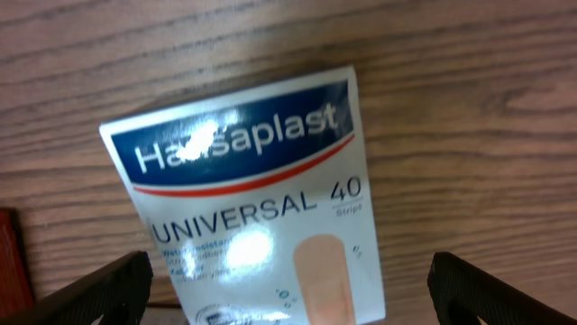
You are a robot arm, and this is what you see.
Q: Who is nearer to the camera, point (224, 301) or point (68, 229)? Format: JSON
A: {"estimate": "point (224, 301)"}
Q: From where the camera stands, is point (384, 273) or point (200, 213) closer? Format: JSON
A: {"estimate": "point (200, 213)"}
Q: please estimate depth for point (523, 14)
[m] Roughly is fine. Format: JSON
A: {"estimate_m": 0.12}
